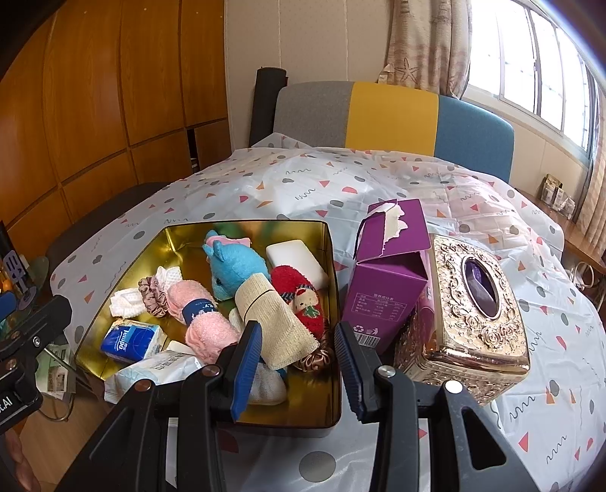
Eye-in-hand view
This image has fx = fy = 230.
(1) What's the range from the camera to pixel x=340, y=458? Answer in millimeters. Just the number.
Solution: 147
(2) I want the depth gap: how far behind pixel x=471, y=323 is pixel x=343, y=249? Answer in millimeters. Just the number.
Solution: 236
(3) How far is pixel x=373, y=250 away from pixel x=184, y=251? Answer in millimeters. Just the number.
Solution: 331
(4) does pixel x=373, y=250 sit further than 70mm away from the lens
Solution: Yep
(5) Are the camera and pixel x=184, y=251 separated by more than 200mm?
Solution: Yep
(6) Given pixel x=170, y=390 and pixel x=426, y=303, return the one closer to the camera.
Solution: pixel x=170, y=390
